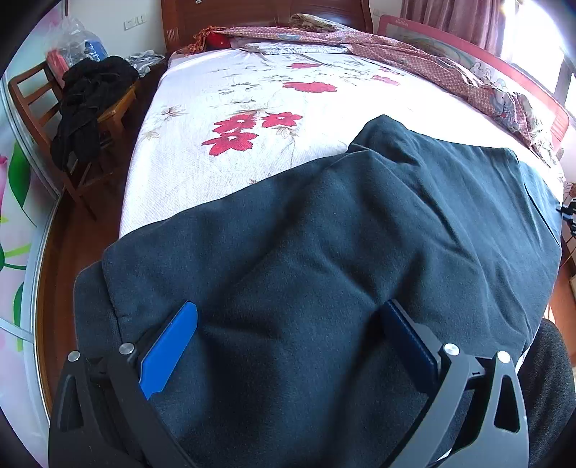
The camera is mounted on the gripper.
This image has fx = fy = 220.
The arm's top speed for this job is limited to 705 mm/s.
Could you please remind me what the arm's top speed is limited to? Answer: 705 mm/s
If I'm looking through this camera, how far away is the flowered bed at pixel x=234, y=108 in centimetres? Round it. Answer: In this image, the depth of the flowered bed at pixel x=234, y=108 is roughly 27 cm.
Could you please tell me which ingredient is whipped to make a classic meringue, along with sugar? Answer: Egg whites
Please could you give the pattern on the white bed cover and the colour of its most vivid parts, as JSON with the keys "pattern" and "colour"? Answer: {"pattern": "floral", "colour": "red"}
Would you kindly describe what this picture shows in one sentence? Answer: A dark cloth is spread over the edge of a bed with a floral white cover, with two black gripper fingers near the bottom and a wooden chair at the upper left.
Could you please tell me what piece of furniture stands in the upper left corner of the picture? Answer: A wooden chair
